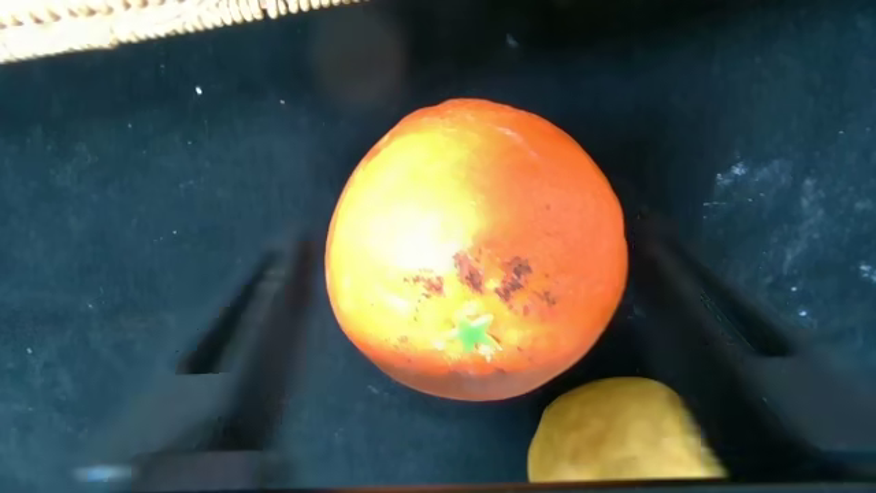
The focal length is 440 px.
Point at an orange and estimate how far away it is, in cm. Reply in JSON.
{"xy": [477, 247], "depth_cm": 7.7}
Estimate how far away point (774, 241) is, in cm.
15.1
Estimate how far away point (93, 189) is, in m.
0.143
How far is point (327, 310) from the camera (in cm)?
16.2
